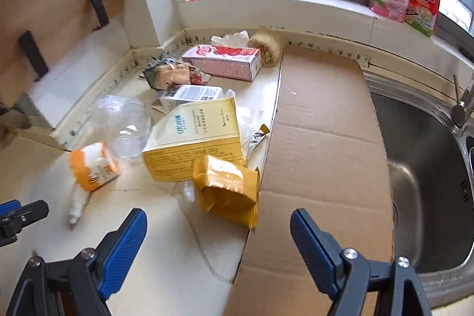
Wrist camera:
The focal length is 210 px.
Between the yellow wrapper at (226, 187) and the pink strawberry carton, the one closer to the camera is the yellow wrapper.
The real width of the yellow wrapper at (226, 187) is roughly 0.062 m.
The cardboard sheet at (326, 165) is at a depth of 0.208 m.
